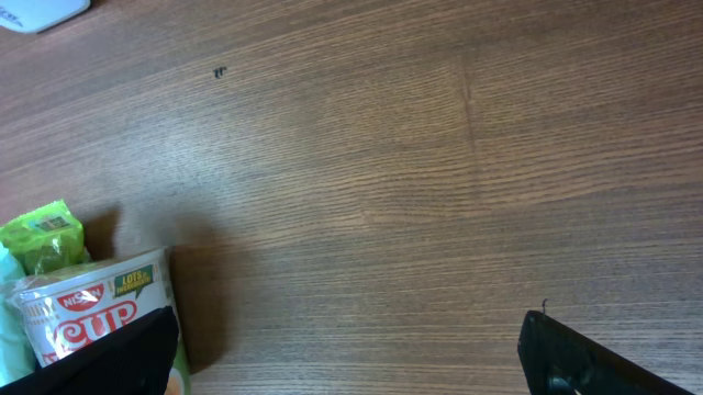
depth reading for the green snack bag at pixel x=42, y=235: 10 inches
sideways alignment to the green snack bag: left by 9 inches
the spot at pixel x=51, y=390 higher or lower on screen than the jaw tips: lower
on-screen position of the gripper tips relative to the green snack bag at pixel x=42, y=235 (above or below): below
